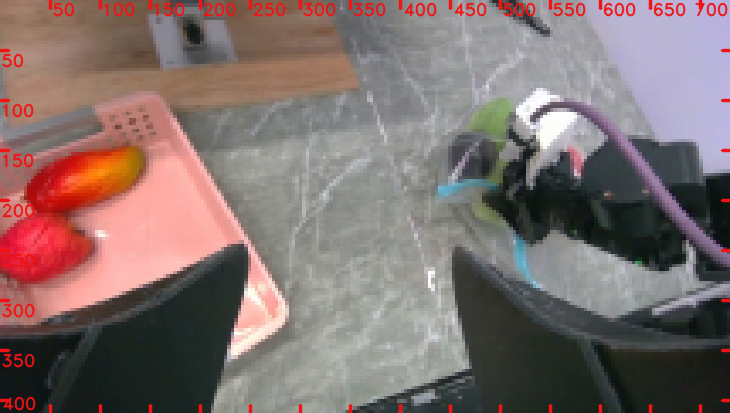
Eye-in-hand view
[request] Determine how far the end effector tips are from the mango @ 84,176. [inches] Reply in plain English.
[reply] About 14.8 inches straight-line.
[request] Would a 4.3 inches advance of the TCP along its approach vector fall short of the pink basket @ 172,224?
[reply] Yes.
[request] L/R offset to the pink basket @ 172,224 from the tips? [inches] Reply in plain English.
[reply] It's 8.7 inches left.
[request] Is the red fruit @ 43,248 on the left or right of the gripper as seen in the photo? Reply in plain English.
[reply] Looks like left.
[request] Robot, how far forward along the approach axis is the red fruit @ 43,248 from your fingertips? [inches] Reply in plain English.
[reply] Looks like 4.2 inches.
